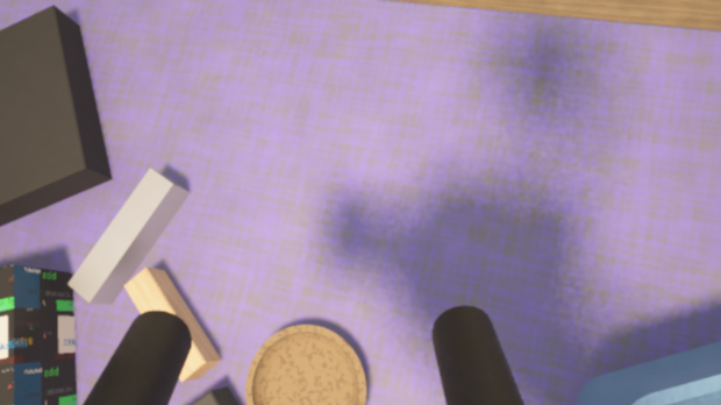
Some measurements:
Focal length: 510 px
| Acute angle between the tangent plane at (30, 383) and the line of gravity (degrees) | 0 |
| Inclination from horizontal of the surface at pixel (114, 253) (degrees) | 1 |
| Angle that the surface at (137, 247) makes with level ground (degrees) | 89 |
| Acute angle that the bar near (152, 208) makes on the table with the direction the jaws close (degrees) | 54 |
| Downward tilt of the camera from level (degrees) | 73 |
